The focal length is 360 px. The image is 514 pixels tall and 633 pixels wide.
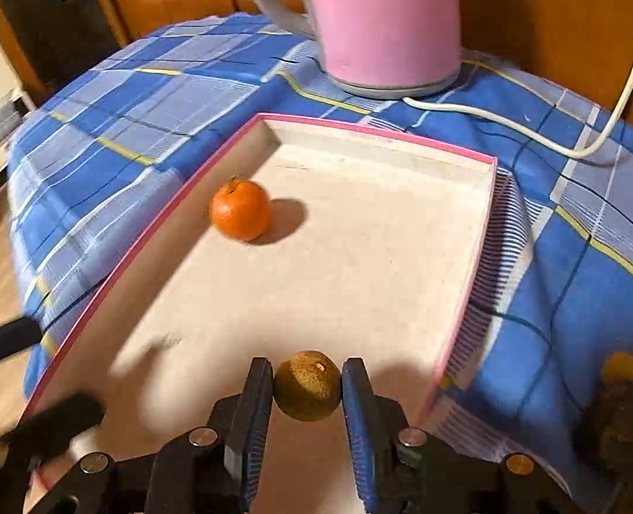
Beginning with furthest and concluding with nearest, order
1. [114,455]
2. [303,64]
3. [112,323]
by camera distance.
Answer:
[303,64] > [112,323] > [114,455]

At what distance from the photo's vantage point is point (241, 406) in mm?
87

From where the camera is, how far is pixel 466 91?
0.997ft

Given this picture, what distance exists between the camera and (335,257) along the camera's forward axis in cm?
21.5

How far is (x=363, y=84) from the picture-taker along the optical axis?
0.309 meters

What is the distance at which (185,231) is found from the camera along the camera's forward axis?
0.787ft

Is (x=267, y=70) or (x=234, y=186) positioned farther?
(x=267, y=70)

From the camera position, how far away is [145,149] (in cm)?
34.7

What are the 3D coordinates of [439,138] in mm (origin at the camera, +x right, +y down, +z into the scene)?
(99, -96, 267)

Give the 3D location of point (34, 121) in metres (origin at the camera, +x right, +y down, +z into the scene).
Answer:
(-0.609, -0.307, 0.567)

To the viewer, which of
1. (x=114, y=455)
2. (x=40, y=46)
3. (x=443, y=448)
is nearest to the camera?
(x=443, y=448)

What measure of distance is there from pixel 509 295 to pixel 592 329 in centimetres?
6.5

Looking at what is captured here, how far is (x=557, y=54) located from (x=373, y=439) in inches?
17.62

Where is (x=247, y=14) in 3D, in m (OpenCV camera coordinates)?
(-0.135, -0.498, 0.606)

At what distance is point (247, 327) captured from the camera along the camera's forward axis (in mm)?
196

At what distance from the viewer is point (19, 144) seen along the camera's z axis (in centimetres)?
50.8

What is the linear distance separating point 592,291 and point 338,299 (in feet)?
0.531

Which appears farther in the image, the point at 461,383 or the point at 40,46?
the point at 40,46

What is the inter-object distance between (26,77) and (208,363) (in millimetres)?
2751

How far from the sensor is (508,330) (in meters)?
0.158

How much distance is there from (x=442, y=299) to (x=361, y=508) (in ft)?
0.377

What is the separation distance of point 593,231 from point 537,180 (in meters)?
0.057

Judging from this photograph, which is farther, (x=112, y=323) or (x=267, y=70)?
(x=267, y=70)
